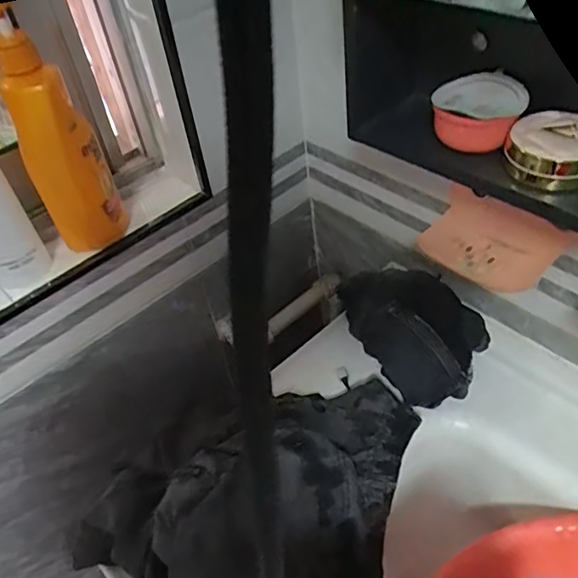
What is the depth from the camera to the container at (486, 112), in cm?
48.7
